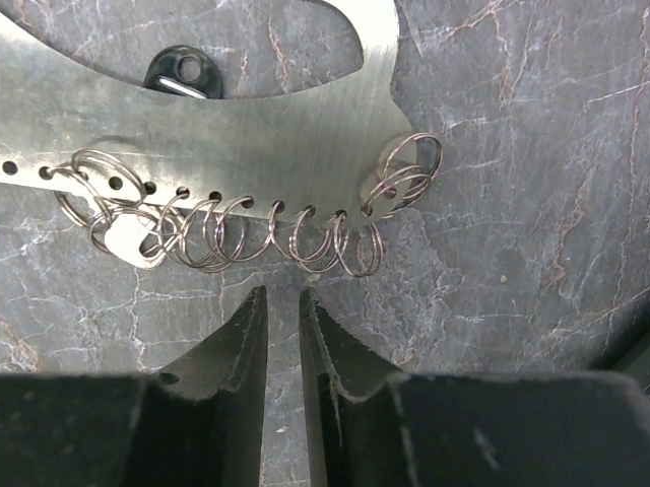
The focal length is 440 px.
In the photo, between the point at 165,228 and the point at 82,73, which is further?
the point at 165,228

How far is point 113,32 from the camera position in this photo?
11.8 centimetres

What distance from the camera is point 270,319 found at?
0.534ft

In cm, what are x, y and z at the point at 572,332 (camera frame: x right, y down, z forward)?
(10.3, 3.7, 19.3)

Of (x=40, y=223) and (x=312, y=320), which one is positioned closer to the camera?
(x=312, y=320)

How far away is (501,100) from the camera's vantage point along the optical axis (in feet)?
0.483

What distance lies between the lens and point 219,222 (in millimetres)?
144

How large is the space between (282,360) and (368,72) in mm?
108

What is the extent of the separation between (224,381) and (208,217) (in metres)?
0.081

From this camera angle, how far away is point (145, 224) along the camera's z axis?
138mm

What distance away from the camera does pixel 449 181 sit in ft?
0.508

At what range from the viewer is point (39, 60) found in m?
0.116

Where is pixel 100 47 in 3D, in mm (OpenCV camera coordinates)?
(-64, -56, 119)

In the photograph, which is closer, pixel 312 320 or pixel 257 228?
pixel 312 320

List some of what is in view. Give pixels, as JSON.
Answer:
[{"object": "keyring", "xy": [186, 77]}]

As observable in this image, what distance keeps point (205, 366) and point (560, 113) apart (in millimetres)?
141

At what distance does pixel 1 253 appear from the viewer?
0.439ft

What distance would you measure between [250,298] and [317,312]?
0.024m
